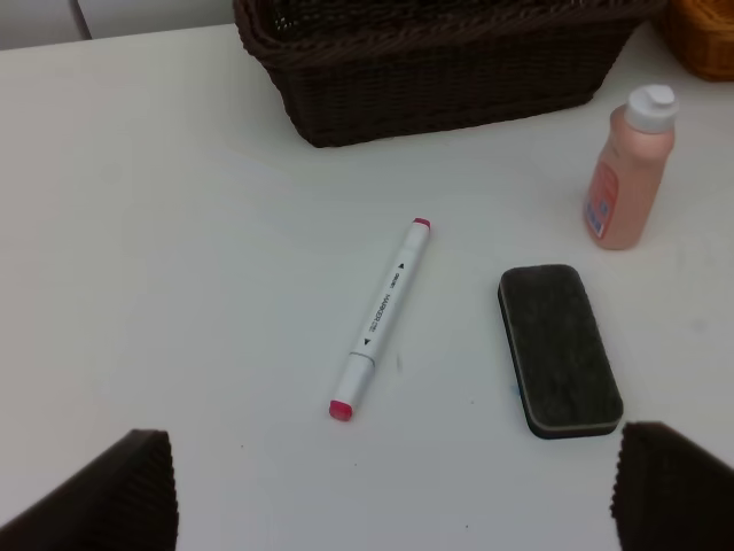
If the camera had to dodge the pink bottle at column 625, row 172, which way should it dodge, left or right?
left
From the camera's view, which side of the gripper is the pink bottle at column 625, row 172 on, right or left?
right
